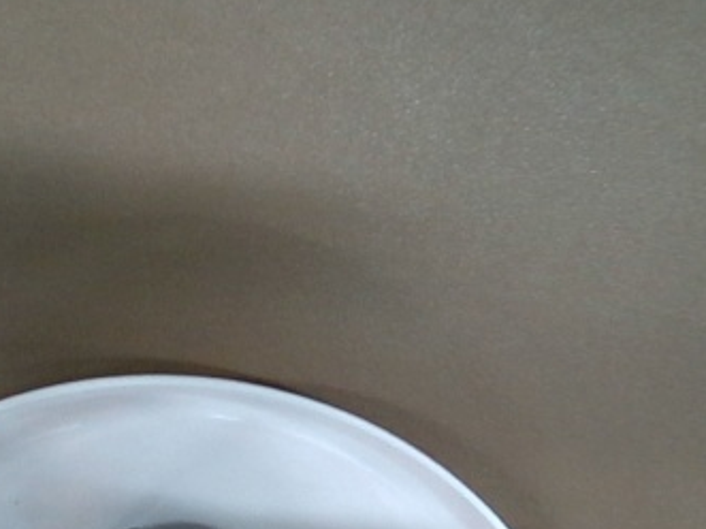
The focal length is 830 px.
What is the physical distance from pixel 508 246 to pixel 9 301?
0.351ft

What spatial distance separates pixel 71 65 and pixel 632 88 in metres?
0.116

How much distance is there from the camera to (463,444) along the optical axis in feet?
0.607

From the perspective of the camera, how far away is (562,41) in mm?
177

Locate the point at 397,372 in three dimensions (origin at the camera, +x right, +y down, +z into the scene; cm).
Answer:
(1.0, 2.4, 18.2)

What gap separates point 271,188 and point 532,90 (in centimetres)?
5.8

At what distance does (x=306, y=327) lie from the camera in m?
0.178

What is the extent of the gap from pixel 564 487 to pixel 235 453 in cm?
7.6

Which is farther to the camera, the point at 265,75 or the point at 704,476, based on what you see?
the point at 704,476

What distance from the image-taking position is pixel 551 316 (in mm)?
184

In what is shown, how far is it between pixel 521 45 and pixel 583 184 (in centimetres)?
3.2

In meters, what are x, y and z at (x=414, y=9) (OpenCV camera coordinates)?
(0.012, -0.051, 0.174)

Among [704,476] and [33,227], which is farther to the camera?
[704,476]

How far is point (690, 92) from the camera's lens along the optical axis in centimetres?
18.1

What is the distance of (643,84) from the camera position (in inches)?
7.09

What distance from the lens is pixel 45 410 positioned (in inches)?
6.36

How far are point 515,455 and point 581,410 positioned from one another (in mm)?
18

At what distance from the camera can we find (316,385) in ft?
0.592

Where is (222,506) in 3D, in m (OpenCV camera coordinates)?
(-0.029, 0.053, 0.176)

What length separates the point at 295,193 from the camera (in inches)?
6.89
